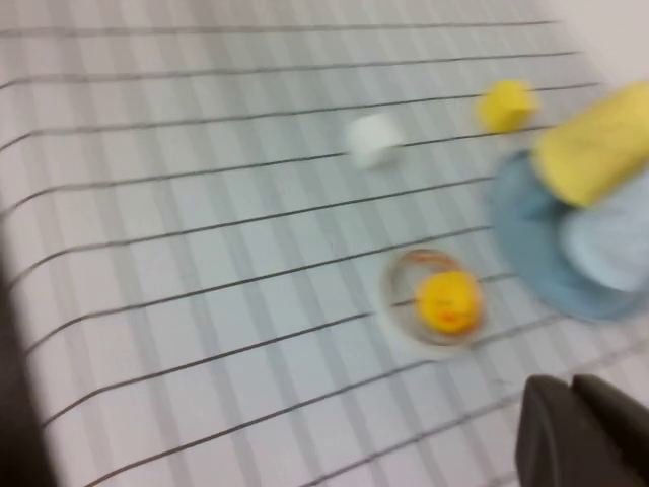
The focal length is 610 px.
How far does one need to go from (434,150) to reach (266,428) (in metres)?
0.266

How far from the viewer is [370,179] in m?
0.462

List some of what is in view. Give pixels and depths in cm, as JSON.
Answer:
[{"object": "stand", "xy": [526, 238], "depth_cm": 48.7}, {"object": "sky-blue cup", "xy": [608, 250], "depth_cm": 41.2}]

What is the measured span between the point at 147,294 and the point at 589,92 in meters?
0.475

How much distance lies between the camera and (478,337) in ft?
1.396

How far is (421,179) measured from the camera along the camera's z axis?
479 millimetres

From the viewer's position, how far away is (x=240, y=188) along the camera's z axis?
421mm

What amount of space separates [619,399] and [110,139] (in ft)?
1.212

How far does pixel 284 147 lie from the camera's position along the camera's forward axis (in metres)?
0.449

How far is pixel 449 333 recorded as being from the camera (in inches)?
16.40

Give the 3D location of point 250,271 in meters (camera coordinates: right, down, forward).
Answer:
(-0.042, 0.013, 0.393)

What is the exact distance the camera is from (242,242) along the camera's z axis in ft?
1.315

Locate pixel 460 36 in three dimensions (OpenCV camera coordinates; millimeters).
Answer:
(136, -202, 581)

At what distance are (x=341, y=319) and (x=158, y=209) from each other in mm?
137

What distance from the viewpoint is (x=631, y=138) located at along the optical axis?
401 mm

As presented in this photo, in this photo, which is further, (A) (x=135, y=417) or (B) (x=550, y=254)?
(B) (x=550, y=254)

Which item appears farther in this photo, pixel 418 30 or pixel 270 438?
pixel 418 30
